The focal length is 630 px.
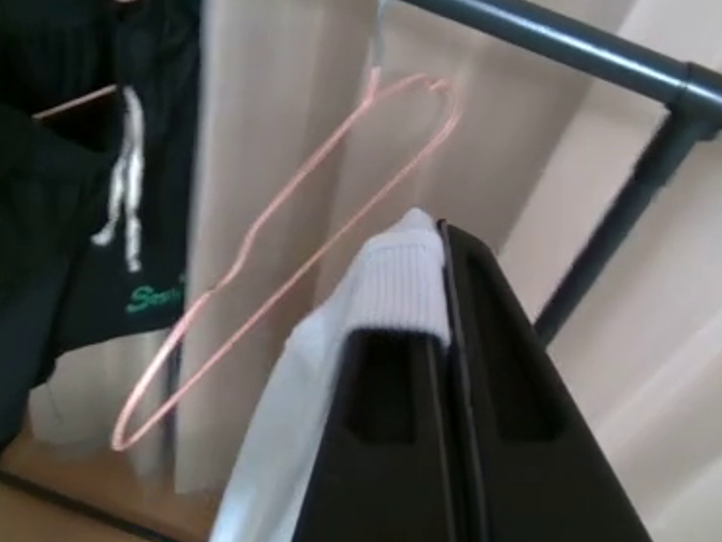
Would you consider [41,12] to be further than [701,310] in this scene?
No

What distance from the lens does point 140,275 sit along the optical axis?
0.795 meters

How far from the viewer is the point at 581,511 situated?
0.075 meters

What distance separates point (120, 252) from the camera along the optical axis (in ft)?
2.141

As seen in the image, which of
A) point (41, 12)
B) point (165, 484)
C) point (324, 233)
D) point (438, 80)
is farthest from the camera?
point (165, 484)

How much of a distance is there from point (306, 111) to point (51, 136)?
29.6cm

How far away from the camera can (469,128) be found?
63.9 centimetres

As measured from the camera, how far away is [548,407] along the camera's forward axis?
0.303ft

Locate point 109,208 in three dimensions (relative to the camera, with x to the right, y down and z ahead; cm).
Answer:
(-23.1, -5.8, 59.5)

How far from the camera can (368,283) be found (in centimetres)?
11.6

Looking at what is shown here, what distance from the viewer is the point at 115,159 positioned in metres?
0.554

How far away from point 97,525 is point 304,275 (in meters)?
0.792

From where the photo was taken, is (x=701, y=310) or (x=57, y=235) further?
(x=701, y=310)

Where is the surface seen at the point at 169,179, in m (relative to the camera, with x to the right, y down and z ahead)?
(-0.206, -0.100, 0.700)

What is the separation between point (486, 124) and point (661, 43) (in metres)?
0.173

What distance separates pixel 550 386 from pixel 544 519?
0.079 feet

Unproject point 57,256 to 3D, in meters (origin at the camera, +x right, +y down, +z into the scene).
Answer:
(-0.302, -0.014, 0.645)

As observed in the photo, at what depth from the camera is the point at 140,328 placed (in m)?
0.855

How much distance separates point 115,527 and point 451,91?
1090 mm

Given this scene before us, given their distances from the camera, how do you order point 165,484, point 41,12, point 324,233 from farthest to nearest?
1. point 165,484
2. point 324,233
3. point 41,12

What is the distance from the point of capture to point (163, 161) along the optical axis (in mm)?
673

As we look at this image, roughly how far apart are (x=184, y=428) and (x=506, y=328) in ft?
3.597
